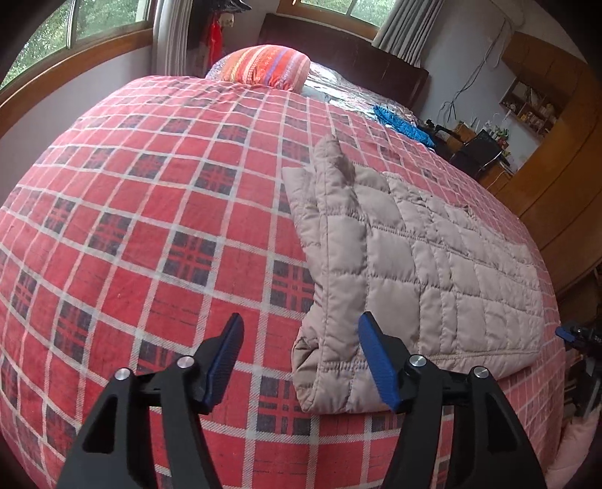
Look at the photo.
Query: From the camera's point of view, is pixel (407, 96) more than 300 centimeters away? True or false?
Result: false
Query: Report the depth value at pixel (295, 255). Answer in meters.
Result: about 0.216 meters
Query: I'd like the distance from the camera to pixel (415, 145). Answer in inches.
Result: about 19.4 inches
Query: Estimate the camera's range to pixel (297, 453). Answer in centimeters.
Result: about 12.5 centimeters
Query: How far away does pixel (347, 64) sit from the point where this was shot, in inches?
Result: about 66.6 inches
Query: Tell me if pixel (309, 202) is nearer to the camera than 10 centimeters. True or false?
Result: false
